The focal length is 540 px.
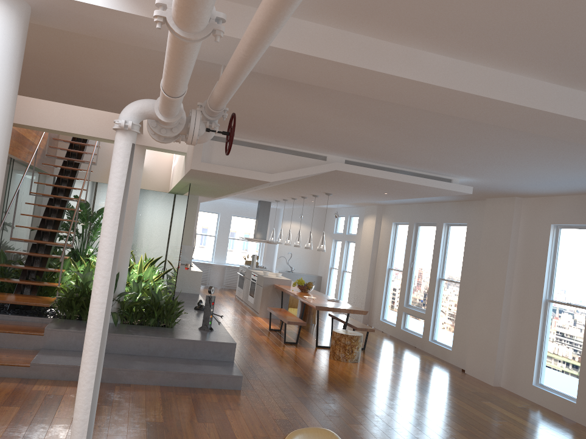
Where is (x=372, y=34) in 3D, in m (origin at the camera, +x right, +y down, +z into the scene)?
(0.42, -0.98, 2.84)

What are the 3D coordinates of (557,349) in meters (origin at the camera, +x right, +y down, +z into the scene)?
(3.36, 1.65, 6.81)

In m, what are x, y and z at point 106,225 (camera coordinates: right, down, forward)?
(-0.95, 0.03, 2.76)

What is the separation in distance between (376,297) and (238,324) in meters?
3.54

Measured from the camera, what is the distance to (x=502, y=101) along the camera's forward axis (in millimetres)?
3106

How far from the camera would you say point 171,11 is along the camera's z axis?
1.48 m

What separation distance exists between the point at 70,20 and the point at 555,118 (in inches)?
111

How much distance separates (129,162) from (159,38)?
2.20 ft

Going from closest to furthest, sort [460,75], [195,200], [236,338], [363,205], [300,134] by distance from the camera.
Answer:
[460,75]
[300,134]
[236,338]
[195,200]
[363,205]

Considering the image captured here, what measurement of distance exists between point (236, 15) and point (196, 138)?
78 cm

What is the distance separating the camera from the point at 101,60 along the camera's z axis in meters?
3.70

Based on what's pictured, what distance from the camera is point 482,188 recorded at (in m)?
7.28

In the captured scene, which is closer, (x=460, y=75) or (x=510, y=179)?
(x=460, y=75)

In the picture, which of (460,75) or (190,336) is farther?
(190,336)

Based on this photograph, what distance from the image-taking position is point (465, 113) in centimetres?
347

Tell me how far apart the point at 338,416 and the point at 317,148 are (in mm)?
2811

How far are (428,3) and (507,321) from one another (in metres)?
6.28

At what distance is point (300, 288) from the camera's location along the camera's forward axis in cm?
1023

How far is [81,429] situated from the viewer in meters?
2.73

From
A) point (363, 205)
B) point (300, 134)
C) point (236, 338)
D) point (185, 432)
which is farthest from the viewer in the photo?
point (363, 205)

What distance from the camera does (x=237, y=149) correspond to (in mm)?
5992

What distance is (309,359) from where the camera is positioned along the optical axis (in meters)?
7.72

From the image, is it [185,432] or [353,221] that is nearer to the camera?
[185,432]
